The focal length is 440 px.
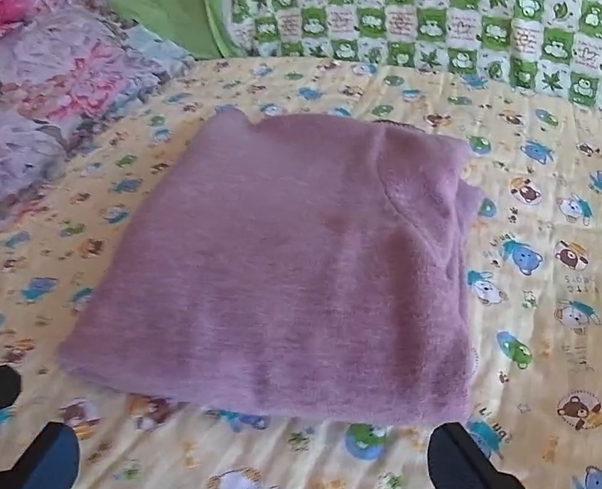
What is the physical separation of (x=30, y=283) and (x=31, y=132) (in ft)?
0.873

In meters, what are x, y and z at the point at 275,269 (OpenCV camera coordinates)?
(-0.014, 0.013, 0.232)

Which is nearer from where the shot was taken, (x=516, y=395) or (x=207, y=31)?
(x=516, y=395)

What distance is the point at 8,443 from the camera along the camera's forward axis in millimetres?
202

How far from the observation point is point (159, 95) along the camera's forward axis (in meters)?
0.604

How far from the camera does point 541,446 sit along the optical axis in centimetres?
19.1

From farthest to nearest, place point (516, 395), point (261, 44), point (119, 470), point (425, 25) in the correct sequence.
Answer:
point (261, 44) → point (425, 25) → point (516, 395) → point (119, 470)

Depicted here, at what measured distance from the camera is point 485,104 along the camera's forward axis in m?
0.445

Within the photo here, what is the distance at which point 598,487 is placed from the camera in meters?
0.157

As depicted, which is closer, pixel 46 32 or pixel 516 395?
pixel 516 395

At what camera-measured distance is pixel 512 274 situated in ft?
0.989

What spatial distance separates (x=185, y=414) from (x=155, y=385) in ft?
0.084

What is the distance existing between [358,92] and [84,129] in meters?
0.376

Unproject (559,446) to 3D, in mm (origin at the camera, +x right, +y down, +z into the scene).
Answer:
(143, 101, 187)

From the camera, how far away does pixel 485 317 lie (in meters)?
0.271

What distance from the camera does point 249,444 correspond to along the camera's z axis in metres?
0.208

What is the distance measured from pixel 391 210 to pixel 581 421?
17.3 centimetres

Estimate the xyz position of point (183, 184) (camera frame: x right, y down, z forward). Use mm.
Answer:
(-81, -43, 296)

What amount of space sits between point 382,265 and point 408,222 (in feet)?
0.139

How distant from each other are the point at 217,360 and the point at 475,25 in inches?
19.01

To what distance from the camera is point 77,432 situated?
0.211 m

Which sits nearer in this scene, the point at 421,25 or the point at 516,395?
the point at 516,395

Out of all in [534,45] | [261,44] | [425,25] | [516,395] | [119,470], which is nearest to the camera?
[119,470]
